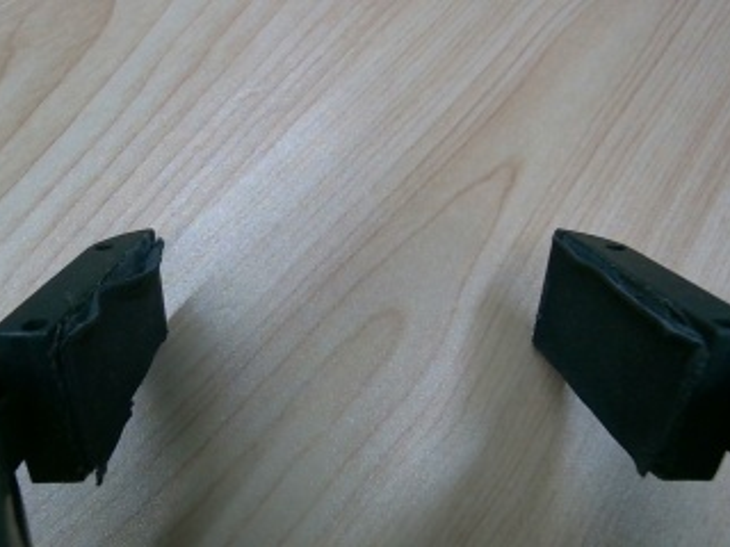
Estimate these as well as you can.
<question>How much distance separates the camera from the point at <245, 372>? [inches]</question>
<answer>3.8 in</answer>
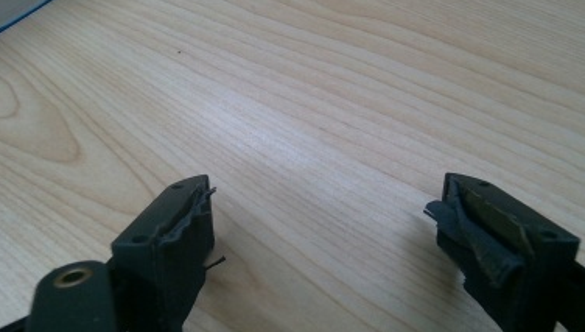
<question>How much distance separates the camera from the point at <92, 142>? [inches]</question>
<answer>5.0 in</answer>
